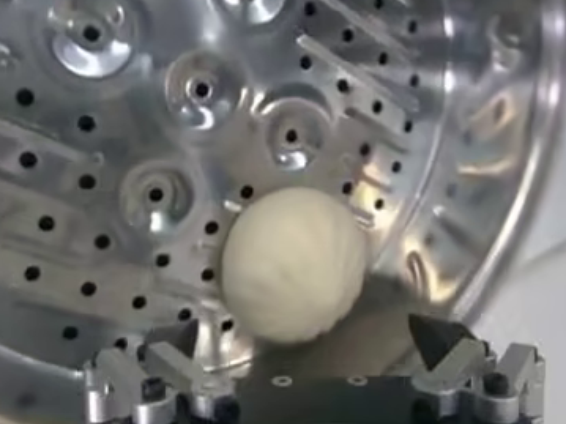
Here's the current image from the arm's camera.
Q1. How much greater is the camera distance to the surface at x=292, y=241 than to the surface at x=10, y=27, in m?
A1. 0.040 metres.

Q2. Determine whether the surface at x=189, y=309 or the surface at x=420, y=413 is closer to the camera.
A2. The surface at x=420, y=413.

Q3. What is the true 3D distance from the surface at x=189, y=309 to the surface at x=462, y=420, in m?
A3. 0.151 metres.

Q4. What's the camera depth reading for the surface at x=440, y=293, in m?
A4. 0.268 metres.

